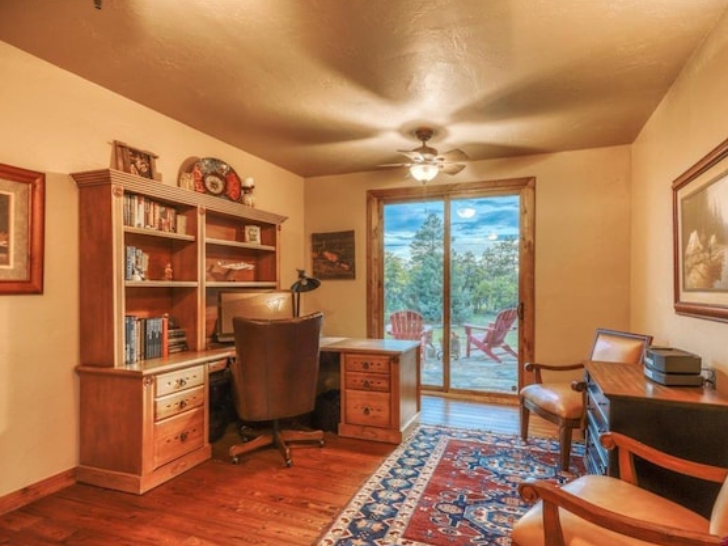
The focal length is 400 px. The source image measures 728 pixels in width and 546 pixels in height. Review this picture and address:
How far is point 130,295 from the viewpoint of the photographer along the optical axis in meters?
2.93

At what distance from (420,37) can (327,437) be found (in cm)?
285

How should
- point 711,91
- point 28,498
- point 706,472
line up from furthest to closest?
1. point 28,498
2. point 711,91
3. point 706,472

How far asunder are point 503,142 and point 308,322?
2.42 meters

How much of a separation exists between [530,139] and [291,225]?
2742 mm

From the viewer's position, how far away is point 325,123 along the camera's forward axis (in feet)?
10.6

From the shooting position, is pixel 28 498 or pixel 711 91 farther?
pixel 28 498

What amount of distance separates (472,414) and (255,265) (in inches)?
102

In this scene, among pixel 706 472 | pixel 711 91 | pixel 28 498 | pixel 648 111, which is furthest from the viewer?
pixel 648 111

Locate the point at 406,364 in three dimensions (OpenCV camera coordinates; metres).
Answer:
(0.35, 0.74, 3.20)

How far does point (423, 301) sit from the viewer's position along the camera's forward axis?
14.8 feet

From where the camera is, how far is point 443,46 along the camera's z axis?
2.14 m

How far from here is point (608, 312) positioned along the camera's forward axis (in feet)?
12.1

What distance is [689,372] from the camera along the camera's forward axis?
1.75 metres

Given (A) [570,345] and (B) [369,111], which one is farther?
(A) [570,345]

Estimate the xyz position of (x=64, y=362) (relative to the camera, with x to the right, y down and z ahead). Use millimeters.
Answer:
(-1826, 546, 2529)

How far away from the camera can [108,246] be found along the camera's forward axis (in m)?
2.52

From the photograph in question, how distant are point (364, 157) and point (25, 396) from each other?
3.24m

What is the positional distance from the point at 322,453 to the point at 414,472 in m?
0.71

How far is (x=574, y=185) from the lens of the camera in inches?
150

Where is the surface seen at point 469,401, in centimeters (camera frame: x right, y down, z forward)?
(112, 136, 416)

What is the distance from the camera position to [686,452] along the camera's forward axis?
1.56 meters

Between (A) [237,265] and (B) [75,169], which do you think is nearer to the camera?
(B) [75,169]
